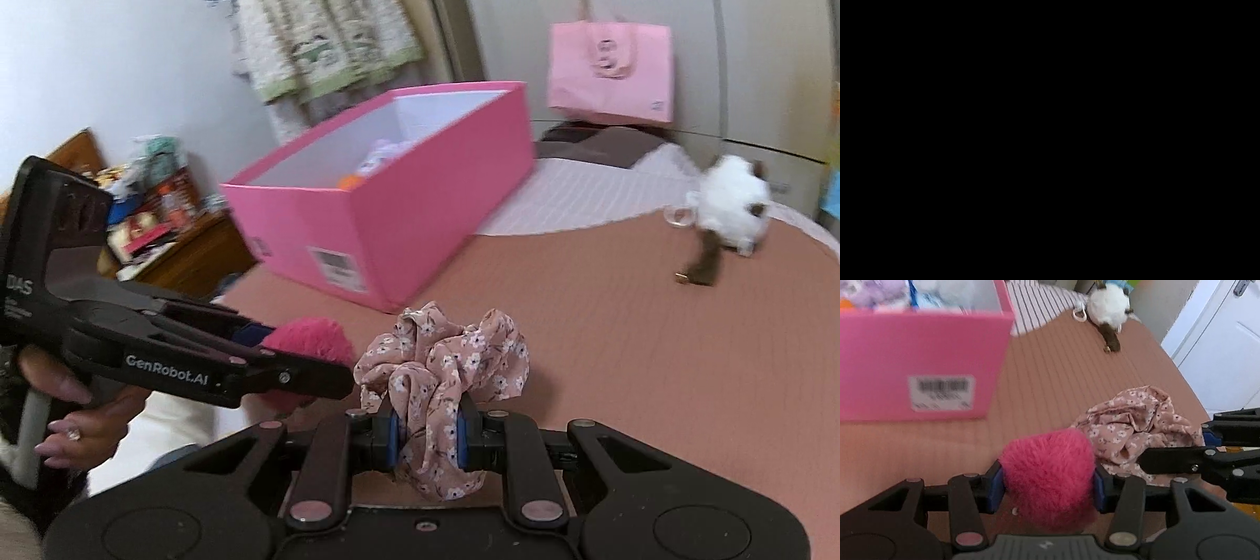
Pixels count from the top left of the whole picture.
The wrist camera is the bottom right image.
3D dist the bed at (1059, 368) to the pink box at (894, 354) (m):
0.209
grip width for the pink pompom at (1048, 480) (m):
0.047
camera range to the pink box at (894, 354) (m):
0.147
